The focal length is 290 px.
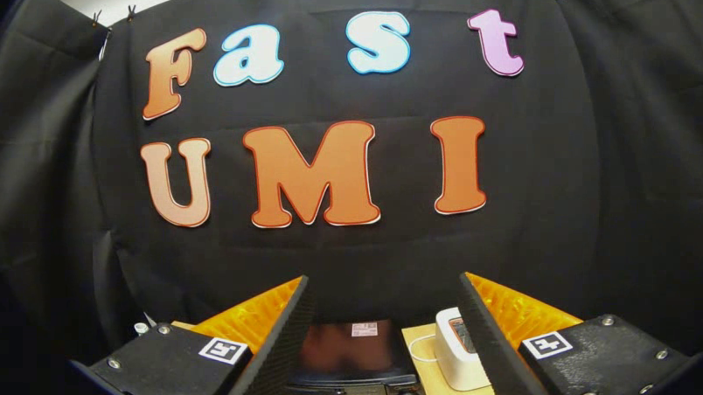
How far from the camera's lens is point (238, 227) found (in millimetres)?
782

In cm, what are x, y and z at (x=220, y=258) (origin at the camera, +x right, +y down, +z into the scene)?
(-40.1, 22.3, 80.0)

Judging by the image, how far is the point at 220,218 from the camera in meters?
0.782

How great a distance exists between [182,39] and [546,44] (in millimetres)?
1295

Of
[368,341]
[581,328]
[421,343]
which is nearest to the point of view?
[581,328]

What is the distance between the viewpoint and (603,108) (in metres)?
0.639

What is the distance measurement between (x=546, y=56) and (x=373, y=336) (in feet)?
3.445

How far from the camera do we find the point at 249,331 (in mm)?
96

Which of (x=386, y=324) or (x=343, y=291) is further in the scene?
(x=343, y=291)

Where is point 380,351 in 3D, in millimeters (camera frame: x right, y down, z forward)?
(40, 302, 417)

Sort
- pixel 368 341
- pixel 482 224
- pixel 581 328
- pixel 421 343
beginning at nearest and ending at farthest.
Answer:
1. pixel 581 328
2. pixel 368 341
3. pixel 421 343
4. pixel 482 224

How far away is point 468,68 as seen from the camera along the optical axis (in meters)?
0.709

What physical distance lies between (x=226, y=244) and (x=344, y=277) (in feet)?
1.197

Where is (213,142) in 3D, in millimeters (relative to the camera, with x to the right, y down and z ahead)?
(-407, -169, 757)

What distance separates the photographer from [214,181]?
2.520 feet

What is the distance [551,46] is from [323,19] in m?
0.787

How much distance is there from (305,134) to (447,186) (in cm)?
41.7

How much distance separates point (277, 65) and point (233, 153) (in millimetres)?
319

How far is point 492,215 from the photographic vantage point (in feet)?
2.481

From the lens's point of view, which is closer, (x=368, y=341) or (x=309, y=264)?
(x=368, y=341)

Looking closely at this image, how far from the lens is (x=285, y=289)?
0.456 feet

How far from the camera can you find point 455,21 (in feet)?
2.269

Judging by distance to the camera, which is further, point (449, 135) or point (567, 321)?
point (449, 135)
